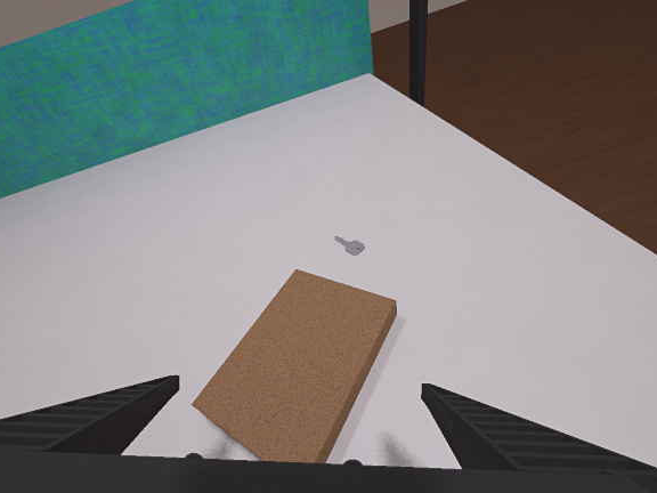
(1) From the TCP, which is closer: the key or the box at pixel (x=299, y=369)?
1) the box
2) the key
Solution: 1
(2) To grab the spot at pixel (x=278, y=205), do I steer left or right?
1) left
2) right
Solution: 1
(3) Does the spot at pixel (x=262, y=292) appear on the left or right relative to the tool tip?
1) right
2) left
Solution: 2
(4) To center the gripper on the spot at pixel (x=439, y=281), go left or right?
1) right
2) left
Solution: 1
